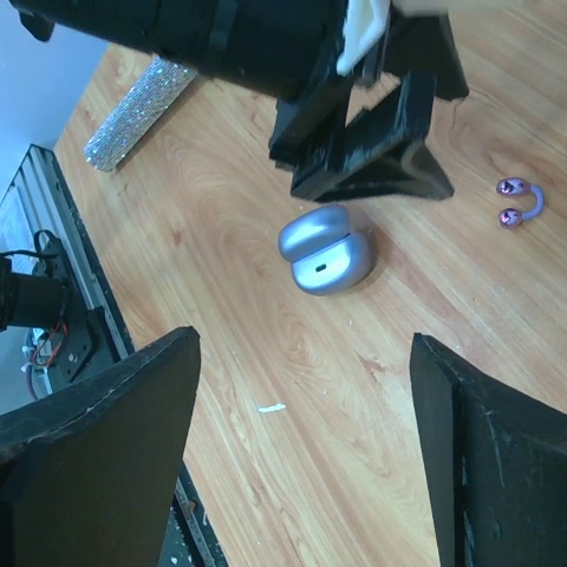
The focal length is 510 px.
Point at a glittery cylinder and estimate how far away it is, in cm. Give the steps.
Position in the image: (167, 77)
Edges: (122, 99), (150, 124)
Size in pixels = sqrt((150 - 122)^2 + (124 - 99)^2) = 38 px
True size ≈ 3.8 cm
Depth = focal length * true size / size in pixels = 510 * 3.8 / 38 = 51.0 cm
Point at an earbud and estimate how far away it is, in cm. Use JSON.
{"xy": [514, 188], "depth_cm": 30.1}
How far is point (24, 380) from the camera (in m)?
0.662
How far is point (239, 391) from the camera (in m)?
0.422
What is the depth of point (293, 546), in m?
0.363
